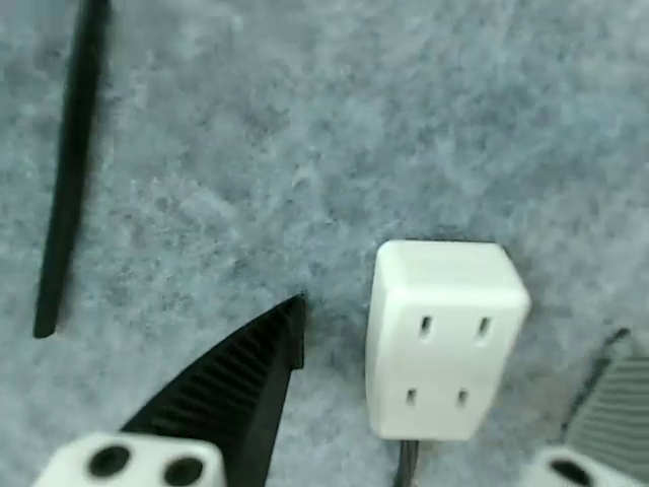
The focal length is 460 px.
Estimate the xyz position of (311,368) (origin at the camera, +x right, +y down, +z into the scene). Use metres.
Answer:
(-0.003, 0.034, 0.126)

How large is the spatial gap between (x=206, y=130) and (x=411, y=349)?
6.2cm

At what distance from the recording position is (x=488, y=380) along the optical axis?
9.9 cm

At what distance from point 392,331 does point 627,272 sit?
0.061 m

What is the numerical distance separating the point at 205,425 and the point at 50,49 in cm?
7.6

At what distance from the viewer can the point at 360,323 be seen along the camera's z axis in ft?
0.385

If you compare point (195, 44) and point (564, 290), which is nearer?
point (195, 44)

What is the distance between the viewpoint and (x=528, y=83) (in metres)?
0.089

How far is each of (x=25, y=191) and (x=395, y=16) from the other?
0.279 feet

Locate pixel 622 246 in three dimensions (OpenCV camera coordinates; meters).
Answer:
(0.069, 0.001, 0.106)

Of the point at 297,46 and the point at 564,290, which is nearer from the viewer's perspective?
the point at 297,46

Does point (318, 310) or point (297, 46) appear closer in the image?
point (297, 46)

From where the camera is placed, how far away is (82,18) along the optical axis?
0.082 meters

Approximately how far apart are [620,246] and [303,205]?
7.4 centimetres

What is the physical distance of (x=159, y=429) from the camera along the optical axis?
0.264 feet

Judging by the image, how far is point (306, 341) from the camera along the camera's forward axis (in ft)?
0.396

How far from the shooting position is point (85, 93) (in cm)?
8.9

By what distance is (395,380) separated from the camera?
10.0 centimetres

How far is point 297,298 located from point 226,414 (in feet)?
0.106

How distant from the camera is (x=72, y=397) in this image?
5.16 inches

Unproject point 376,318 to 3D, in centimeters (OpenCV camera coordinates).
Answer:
(1.2, 1.7, 10.3)
